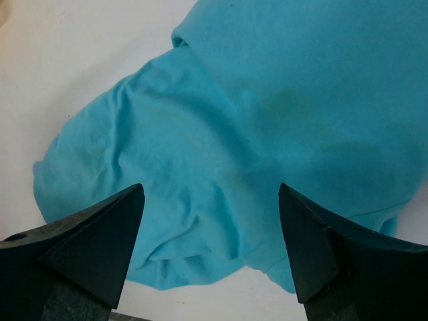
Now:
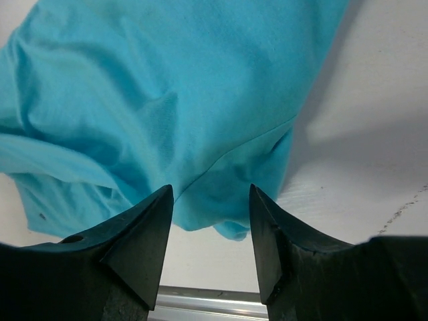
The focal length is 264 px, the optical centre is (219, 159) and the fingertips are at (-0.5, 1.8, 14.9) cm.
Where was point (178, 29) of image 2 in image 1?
[308, 110]
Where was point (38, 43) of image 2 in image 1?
[143, 91]
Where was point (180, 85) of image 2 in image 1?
[290, 153]
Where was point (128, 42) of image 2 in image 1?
[243, 109]
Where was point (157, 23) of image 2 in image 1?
[286, 102]
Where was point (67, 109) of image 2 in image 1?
[156, 149]
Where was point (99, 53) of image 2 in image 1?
[204, 110]
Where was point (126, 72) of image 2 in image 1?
[232, 133]
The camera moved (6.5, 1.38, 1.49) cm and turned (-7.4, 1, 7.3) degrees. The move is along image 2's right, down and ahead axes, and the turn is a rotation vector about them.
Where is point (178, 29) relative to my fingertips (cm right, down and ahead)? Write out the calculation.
In image 1: (308, 110)
Lens distortion: small
Without the rotation = (308, 110) rotated by (7.4, -1, -7.3) degrees = (297, 63)
Disparity in x = 297 - 178 = 119 px
Pixels from centre = 297 - 219 = 78 px
Depth = (focal length × move right - pixels from centre × move ahead) / disparity = (264 × 6.5 - 78 × 1.49) / 119 = (1716 - 116.22) / 119 = 1599.78 / 119 = 13.4 cm
Right of the camera = (x - centre x) × depth / focal length = (178 - 219) × 13.4 / 264 = -2.1 cm
Down from the camera = (y - centre y) × depth / focal length = (29 - 159) × 13.4 / 264 = -6.6 cm
From the fingertips = (right, down, depth) - fingertips = (-2.1, -6.6, 13.4) - (-0.5, 1.8, 14.9) = (-1.6, -8.4, -1.5) cm
If I closed now, would that point be between the fingertips? no
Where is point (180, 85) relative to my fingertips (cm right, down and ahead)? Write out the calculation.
In image 1: (290, 153)
Lens distortion: small
Without the rotation = (290, 153) rotated by (7.4, -1, -7.3) degrees = (282, 110)
Disparity in x = 282 - 180 = 102 px
Pixels from centre = 282 - 219 = 63 px
Depth = (focal length × move right - pixels from centre × move ahead) / disparity = (264 × 6.5 - 63 × 1.49) / 102 = (1716 - 93.87) / 102 = 1622.13 / 102 = 15.9 cm
Right of the camera = (x - centre x) × depth / focal length = (180 - 219) × 15.9 / 264 = -2.3 cm
Down from the camera = (y - centre y) × depth / focal length = (85 - 159) × 15.9 / 264 = -4.5 cm
From the fingertips = (right, down, depth) - fingertips = (-2.3, -4.5, 15.9) - (-0.5, 1.8, 14.9) = (-1.8, -6.3, 1.0) cm
If I closed now, would that point be between the fingertips? no
